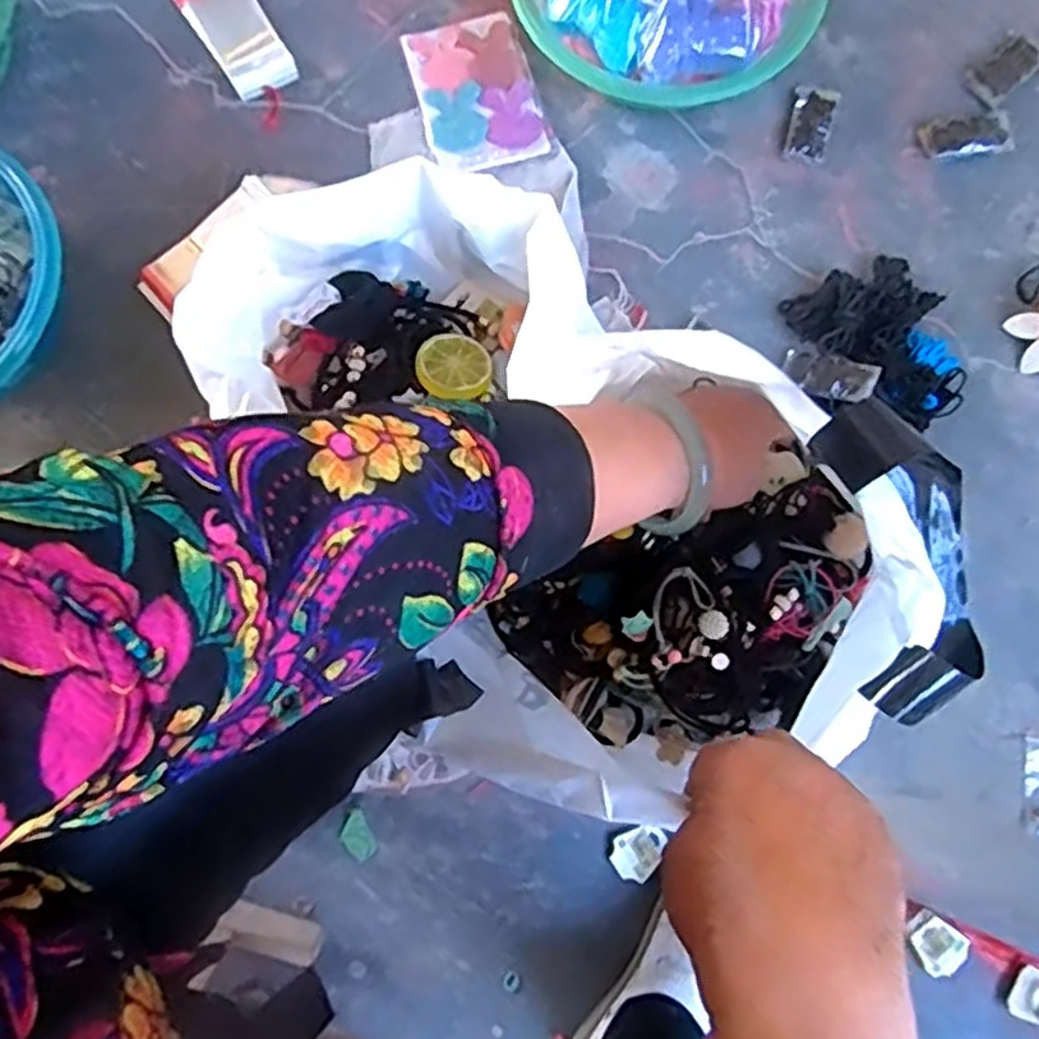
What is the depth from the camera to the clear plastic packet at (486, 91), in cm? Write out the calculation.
Edges: (457, 22), (496, 167)
True span across the view ~ 12.2 cm
Span in pixels = sqrt((496 - 457)**2 + (167 - 22)**2) = 150 px
Focal length ~ 830 px
Distance from the camera = focal length * true span / span in pixels = 830 * 12.2 / 150 = 67.5 cm
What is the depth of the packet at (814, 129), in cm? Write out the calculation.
Edges: (818, 87), (799, 159)
True span across the view ~ 6.1 cm
Span in pixels = sqrt((818 - 799)**2 + (159 - 87)**2) = 74 px
Distance from the camera = focal length * true span / span in pixels = 830 * 6.1 / 74 = 68.4 cm
